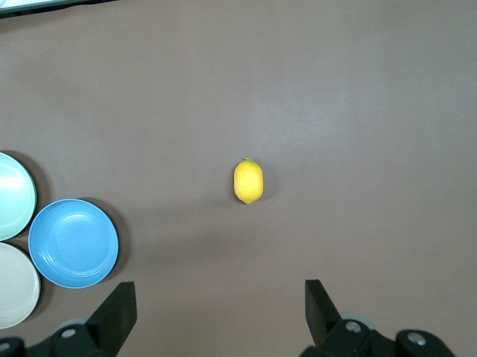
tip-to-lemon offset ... 0.03m to the right, then 0.02m up, then 0.40m forward
